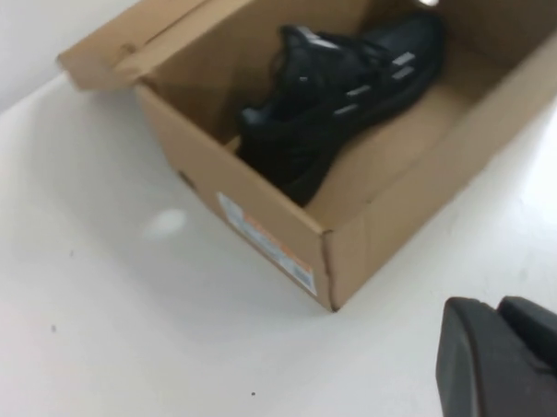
How far are the spot at pixel 119,373 and the spot at pixel 124,338 from each other in mm? 30 millimeters
The spot at pixel 398,218: less than 800 millimeters from camera? yes
How far from the camera would you say the spot at pixel 323,232 is in mm? 337 millimeters
camera to the spot at pixel 351,353 distance pls
Report lengths in mm. 429 millimeters
Measure the straight-line distance from the spot at pixel 49,147 to the spot at pixel 323,232. Report lengths in mm. 395 millimeters
How far is the spot at pixel 351,353 located from the spot at pixel 71,357 in mm? 235 millimeters
distance from camera to the spot at pixel 124,338 in mm? 471 millimeters
